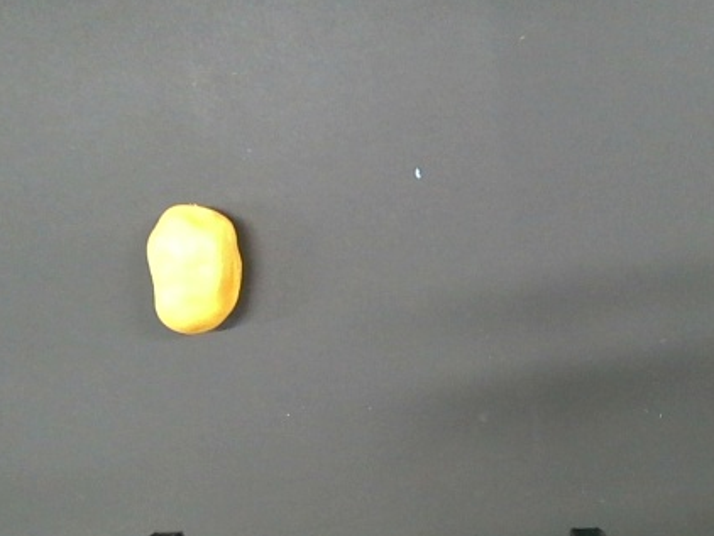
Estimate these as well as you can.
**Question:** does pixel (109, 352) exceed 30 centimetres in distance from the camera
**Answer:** Yep.

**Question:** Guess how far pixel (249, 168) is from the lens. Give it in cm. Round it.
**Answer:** 51 centimetres.

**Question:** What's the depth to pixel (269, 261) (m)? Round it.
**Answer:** 0.52 metres.

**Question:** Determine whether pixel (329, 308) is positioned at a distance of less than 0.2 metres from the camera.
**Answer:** Nope.

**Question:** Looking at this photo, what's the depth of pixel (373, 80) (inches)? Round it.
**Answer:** 19 inches.

